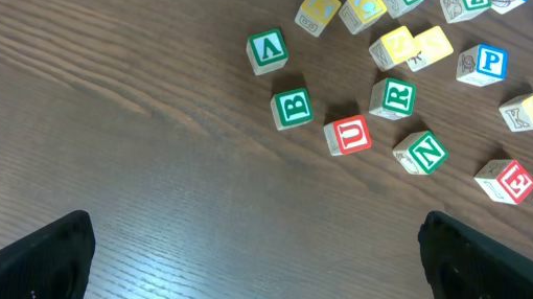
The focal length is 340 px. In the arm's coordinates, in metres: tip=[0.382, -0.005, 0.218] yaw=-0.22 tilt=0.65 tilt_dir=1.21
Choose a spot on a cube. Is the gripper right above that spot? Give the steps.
Cube: pixel (504, 179)
Going straight down, the gripper lands at: (228, 192)
Error right in the image ~ 0.250 m
Error up in the image ~ 0.013 m
Image right, in the arm's axes = (cos(yaw), sin(yaw)) = (cos(-0.22), sin(-0.22)) = (0.976, -0.218)
Image up, in the arm's axes = (-sin(yaw), cos(yaw)) = (0.218, 0.976)
Move = error right * image right + error up * image up = 0.250 * (0.976, -0.218) + 0.013 * (0.218, 0.976) = (0.247, -0.042) m
New position = tip + move = (0.382, -0.005) + (0.247, -0.042) = (0.629, -0.047) m
Distance to move = sqrt(0.247**2 + (-0.042)**2) = 0.251 m
Lined up (within 0.02 m)? 0.251 >= 0.02, so no
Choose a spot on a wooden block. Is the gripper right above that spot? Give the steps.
Wooden block: pixel (320, 6)
Going straight down, the gripper lands at: (228, 192)
Error right in the image ~ 0.082 m
Error up in the image ~ 0.173 m
Image right, in the arm's axes = (cos(yaw), sin(yaw)) = (cos(-0.22), sin(-0.22)) = (0.976, -0.218)
Image up, in the arm's axes = (-sin(yaw), cos(yaw)) = (0.218, 0.976)
Move = error right * image right + error up * image up = 0.082 * (0.976, -0.218) + 0.173 * (0.218, 0.976) = (0.118, 0.151) m
New position = tip + move = (0.382, -0.005) + (0.118, 0.151) = (0.500, 0.146) m
Distance to move = sqrt(0.118**2 + 0.151**2) = 0.192 m
Lined up (within 0.02 m)? 0.192 >= 0.02, so no
